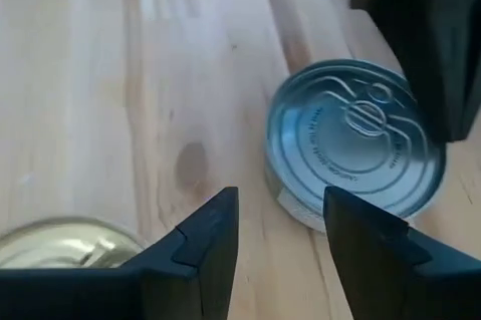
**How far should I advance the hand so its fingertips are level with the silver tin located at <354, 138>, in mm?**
approximately 45 millimeters

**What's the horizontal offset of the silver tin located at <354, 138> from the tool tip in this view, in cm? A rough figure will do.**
4 centimeters to the right

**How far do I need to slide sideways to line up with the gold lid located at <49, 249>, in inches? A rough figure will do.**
3 inches to the left

